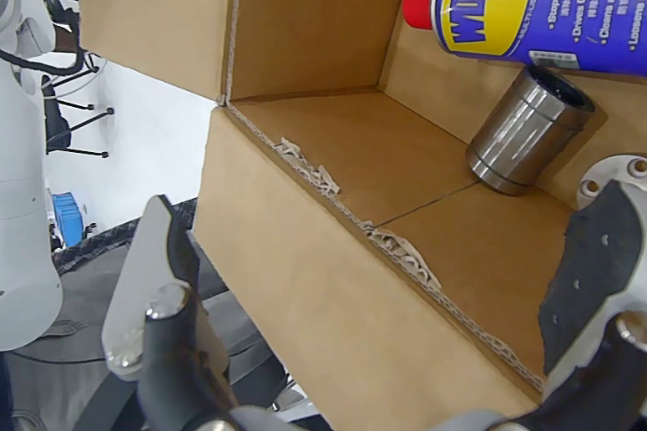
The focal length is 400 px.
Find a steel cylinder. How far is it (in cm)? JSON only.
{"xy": [527, 132], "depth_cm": 24.2}
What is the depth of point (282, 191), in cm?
23.0
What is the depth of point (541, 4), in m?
0.199
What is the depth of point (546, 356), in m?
0.091
